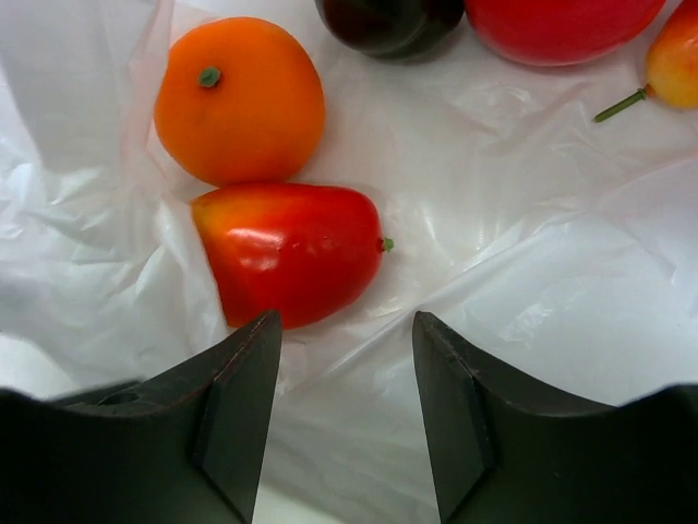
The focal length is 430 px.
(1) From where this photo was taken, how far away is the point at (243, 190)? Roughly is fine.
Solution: Approx. 18 centimetres
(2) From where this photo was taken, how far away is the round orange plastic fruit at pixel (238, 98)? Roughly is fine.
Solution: Approx. 17 centimetres
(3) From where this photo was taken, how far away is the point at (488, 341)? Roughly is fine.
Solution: Approx. 18 centimetres
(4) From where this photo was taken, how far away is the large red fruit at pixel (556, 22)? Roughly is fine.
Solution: Approx. 15 centimetres
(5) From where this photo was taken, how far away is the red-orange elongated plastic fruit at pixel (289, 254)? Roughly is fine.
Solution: Approx. 16 centimetres
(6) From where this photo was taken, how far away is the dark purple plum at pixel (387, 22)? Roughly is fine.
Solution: Approx. 17 centimetres
